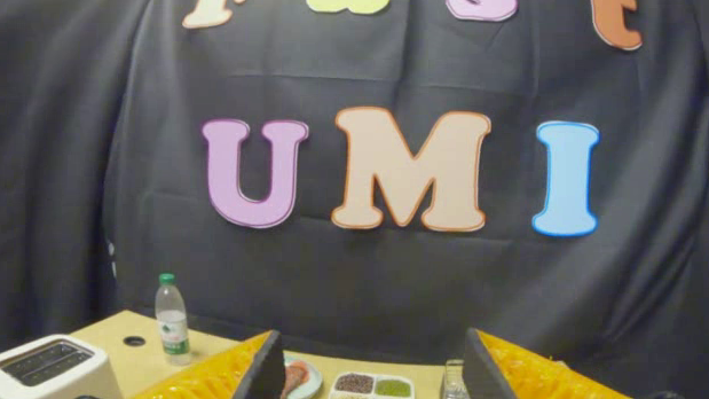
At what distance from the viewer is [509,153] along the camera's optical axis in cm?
82.1

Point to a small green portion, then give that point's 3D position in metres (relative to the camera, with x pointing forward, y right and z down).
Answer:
(394, 389), at (0.646, 0.071, 0.426)

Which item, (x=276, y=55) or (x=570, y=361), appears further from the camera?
(x=276, y=55)

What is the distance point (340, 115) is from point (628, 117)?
2.425 feet

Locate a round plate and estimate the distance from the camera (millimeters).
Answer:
[301, 381], 660 millimeters

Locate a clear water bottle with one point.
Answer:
(171, 319)

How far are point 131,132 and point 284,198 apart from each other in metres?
0.562

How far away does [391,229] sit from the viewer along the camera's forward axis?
34.29 inches

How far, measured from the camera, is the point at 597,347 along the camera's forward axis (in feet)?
2.432

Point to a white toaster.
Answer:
(40, 374)

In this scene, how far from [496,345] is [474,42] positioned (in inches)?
36.40

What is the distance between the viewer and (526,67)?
2.673 feet

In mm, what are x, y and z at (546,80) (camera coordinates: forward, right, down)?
(802, 472, -339)

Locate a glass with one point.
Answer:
(455,392)

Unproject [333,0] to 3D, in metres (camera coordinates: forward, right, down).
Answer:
(0.927, -0.069, -0.644)

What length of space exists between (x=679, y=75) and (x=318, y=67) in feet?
3.250

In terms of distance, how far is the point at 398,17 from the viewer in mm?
888

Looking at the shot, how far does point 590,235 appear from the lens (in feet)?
2.501

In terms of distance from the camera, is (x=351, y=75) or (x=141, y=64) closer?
(x=351, y=75)

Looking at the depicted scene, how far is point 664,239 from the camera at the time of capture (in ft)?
2.244

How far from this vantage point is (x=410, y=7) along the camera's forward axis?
88.4 cm
